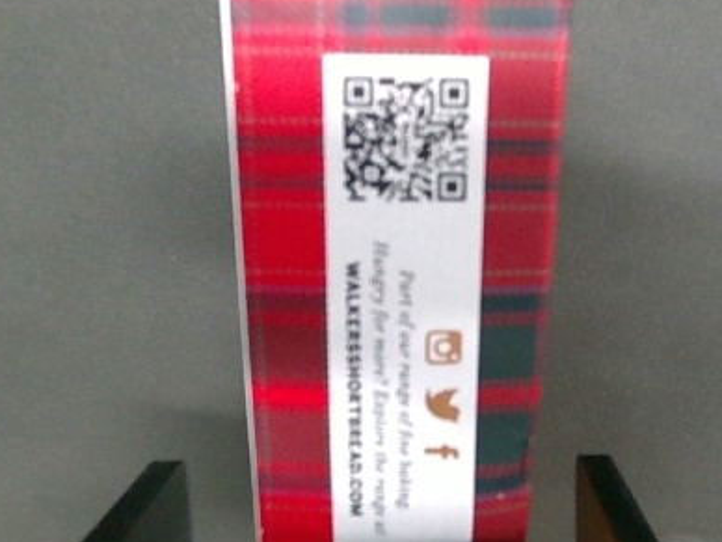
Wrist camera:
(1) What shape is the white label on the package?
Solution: A long, narrow rectangle
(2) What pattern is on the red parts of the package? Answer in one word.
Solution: Tartan
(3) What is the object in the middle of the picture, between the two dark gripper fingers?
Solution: It is a package of Walkers shortbread.
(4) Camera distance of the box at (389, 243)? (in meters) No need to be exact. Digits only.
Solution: 0.10
